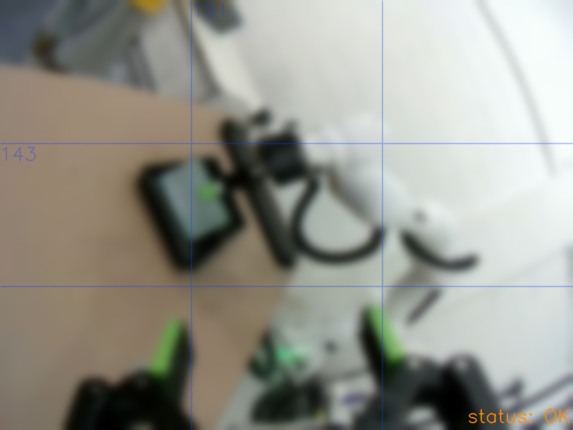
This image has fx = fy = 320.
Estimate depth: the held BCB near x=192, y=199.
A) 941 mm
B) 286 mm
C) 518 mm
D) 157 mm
C)
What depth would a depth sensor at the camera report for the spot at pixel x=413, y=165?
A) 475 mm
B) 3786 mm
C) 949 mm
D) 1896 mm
D)
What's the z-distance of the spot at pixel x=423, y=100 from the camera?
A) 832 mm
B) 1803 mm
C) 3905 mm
B)
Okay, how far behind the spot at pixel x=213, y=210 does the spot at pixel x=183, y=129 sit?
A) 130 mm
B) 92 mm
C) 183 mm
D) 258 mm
C)
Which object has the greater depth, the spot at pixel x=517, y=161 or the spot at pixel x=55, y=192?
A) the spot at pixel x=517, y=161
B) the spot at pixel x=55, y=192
A)
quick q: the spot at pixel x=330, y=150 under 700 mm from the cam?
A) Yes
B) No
A)
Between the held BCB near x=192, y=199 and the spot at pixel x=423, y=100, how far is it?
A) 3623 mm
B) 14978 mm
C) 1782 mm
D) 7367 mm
C)
